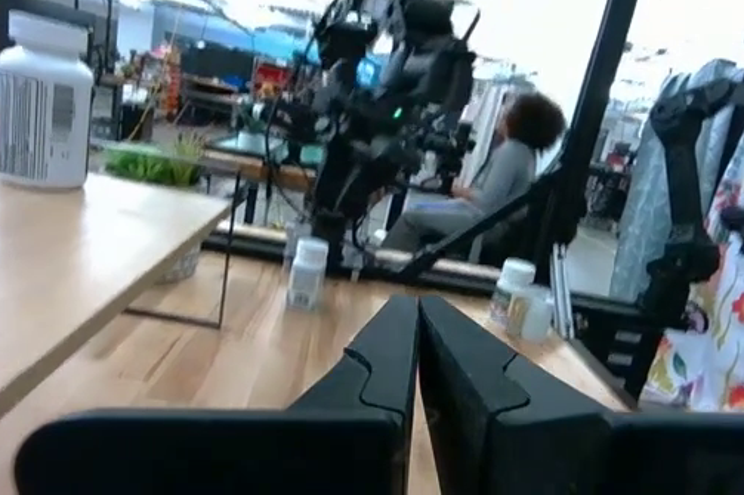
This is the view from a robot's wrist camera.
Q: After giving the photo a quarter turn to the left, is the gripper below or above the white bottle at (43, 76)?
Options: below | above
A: above
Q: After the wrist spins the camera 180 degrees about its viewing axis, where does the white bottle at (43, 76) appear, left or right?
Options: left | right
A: right
